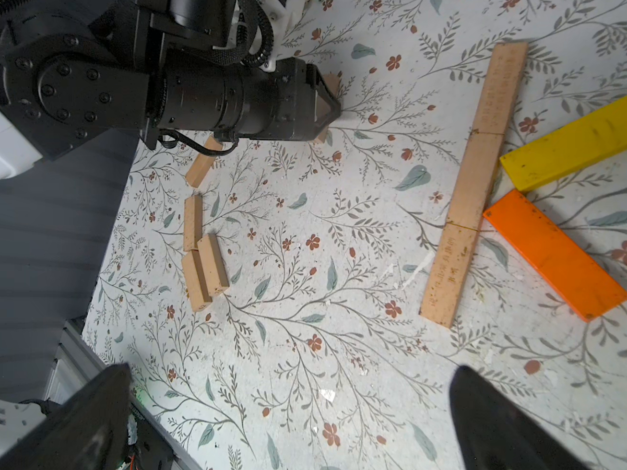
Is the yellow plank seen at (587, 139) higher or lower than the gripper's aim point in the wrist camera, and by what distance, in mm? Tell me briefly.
Nudge it 22 millimetres up.

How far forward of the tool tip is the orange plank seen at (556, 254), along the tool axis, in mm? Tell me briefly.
The orange plank seen at (556, 254): 122 millimetres.

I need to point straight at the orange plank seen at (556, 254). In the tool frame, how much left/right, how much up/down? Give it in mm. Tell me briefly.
It's 181 millimetres right and 43 millimetres down.

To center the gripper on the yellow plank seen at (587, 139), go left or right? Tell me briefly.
Right, judging by the image.

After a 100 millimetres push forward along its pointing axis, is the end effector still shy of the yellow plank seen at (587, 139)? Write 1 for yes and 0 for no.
1

